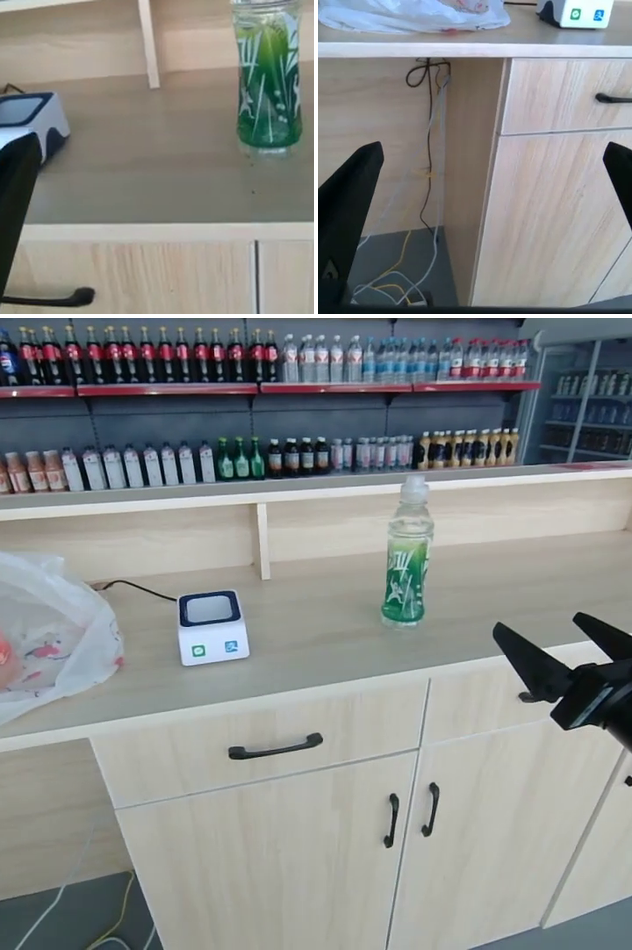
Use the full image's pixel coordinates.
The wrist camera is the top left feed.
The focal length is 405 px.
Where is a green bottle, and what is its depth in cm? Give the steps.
Location: (267, 56)
Edges: (237, 47), (298, 47)
Apparent size = 298 - 237 = 61 px
Actual size ≈ 5.8 cm
Distance from the camera = focal length × actual size / apparent size = 405 × 5.8 / 61 = 38.5 cm
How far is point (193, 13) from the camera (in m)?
0.730
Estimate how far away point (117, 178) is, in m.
0.444
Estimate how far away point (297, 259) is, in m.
0.367
